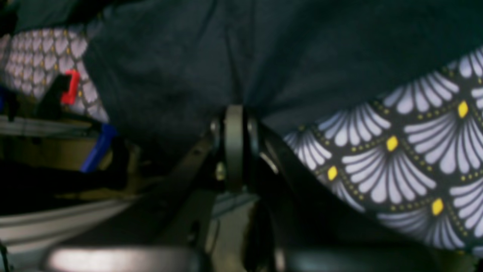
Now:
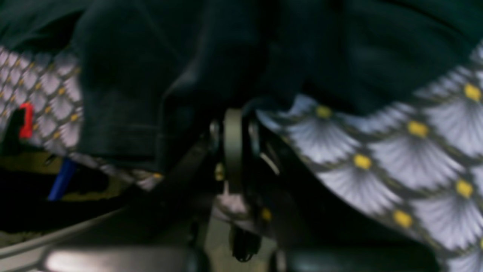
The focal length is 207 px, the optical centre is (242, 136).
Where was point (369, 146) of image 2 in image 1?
[473, 90]
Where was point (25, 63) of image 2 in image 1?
[77, 33]
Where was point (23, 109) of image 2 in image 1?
[69, 76]
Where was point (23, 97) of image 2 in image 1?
[70, 65]
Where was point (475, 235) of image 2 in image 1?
out of view
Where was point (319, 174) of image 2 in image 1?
[405, 126]
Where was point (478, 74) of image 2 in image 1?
out of view
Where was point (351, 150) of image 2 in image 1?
[448, 97]
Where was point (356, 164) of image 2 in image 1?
[456, 113]
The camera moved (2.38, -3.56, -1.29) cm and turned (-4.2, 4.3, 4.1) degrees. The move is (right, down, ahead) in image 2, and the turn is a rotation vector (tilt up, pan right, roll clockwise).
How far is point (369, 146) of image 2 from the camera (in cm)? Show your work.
Same point in image 1: (473, 90)
Lens distortion: too large to triangulate
Depth ≈ 10.0 cm
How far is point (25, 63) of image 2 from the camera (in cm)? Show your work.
Same point in image 1: (77, 33)
Lens distortion: small
Without the rotation = (77, 33) rotated by (4.2, -4.3, -4.1) degrees = (34, 19)
Parallax in y = 19 - 63 = -44 px
Pixels from centre = 19 - 136 = -117 px
Depth = (focal length * move down - pixels from centre * move ahead) / parallax = (207 * (-3.56) - (-117) * (-1.29)) / (-44) = (-736.92 - 150.93) / (-44) = -887.85 / (-44) = 20.2 cm
